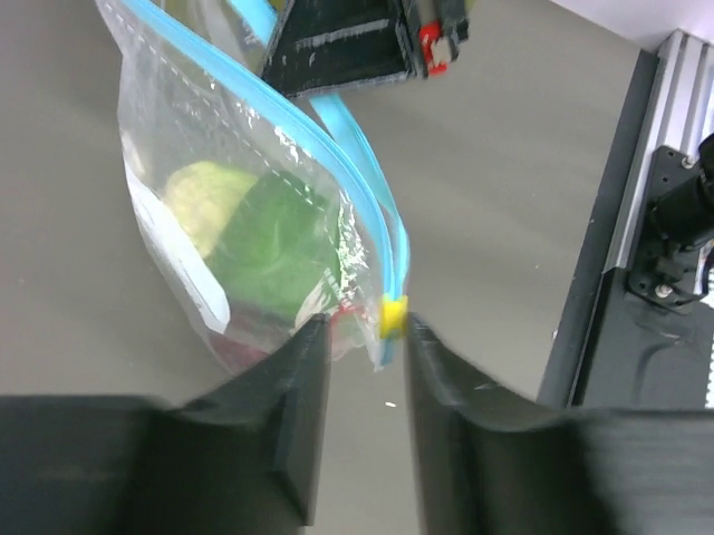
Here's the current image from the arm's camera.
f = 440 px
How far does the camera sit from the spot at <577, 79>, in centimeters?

53.0

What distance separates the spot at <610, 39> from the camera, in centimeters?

56.7

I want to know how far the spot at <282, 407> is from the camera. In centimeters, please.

8.2

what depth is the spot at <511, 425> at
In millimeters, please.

65

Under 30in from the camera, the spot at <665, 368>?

Yes

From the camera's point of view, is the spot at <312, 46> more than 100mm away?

Yes

